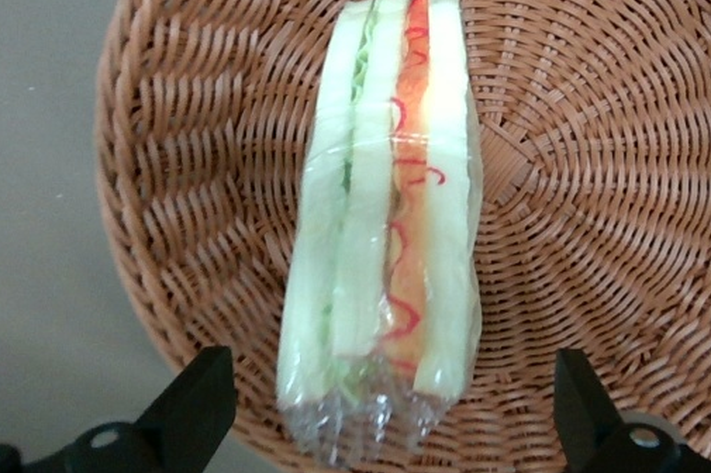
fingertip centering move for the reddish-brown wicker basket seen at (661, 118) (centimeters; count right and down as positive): [10.8, -6.7]
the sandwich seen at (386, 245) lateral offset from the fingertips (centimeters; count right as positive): -0.2
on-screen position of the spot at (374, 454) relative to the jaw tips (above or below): below
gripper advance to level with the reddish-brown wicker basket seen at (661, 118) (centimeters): 8.1
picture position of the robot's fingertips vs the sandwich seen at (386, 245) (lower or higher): lower
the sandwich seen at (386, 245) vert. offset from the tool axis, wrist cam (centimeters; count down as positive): -3.7
